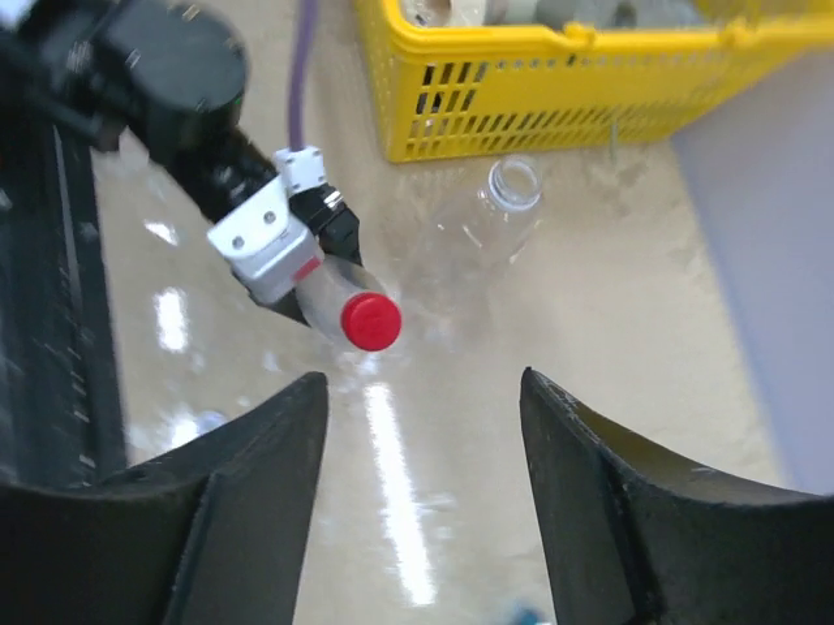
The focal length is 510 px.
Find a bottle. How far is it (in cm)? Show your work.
Pixel: (343, 302)
Opposite edges: (324, 334), (377, 282)
Span in pixels = √((377 − 324)² + (334 − 282)²) = 74 px
True span ≈ 4.8 cm
Distance from the camera = focal length × true span ÷ span in pixels = 510 × 4.8 ÷ 74 = 33.1 cm
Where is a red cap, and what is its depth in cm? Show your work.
Pixel: (372, 319)
Opposite edges: (342, 321), (400, 321)
Span in pixels = 400 − 342 = 58 px
True span ≈ 3.2 cm
Distance from the camera = focal length × true span ÷ span in pixels = 510 × 3.2 ÷ 58 = 28.1 cm
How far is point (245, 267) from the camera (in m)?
0.253
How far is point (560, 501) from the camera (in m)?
0.105
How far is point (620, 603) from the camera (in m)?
0.074
